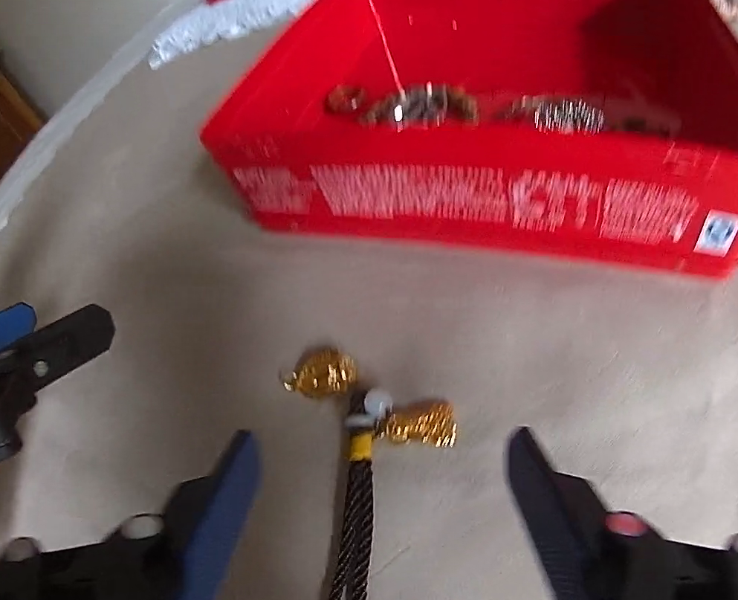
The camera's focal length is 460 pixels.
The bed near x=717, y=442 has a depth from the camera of 11.6cm.
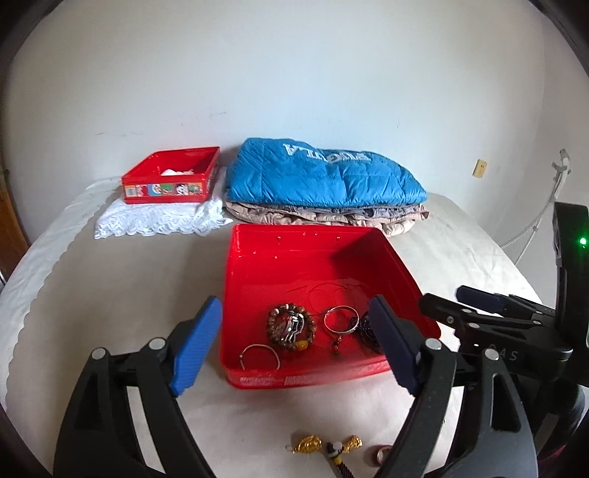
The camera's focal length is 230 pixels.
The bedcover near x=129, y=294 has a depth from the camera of 27.3cm.
